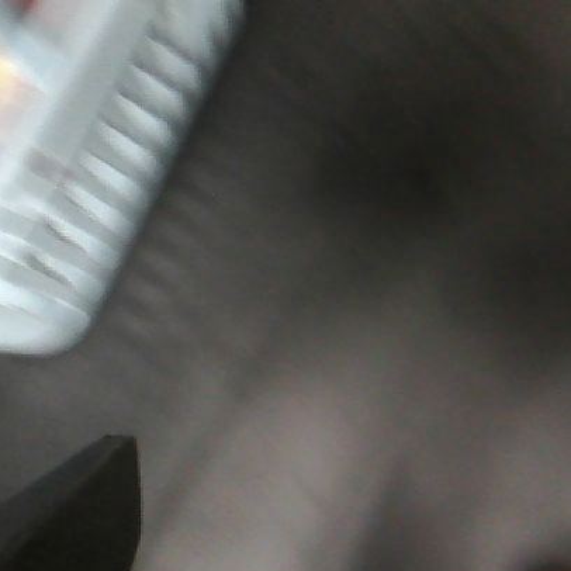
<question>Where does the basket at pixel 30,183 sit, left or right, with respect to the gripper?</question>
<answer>left</answer>
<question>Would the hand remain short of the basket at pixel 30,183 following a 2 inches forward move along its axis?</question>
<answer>yes</answer>
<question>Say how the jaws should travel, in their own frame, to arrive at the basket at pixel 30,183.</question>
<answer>left by 4.5 inches, up by 1.1 inches, forward by 5.2 inches</answer>
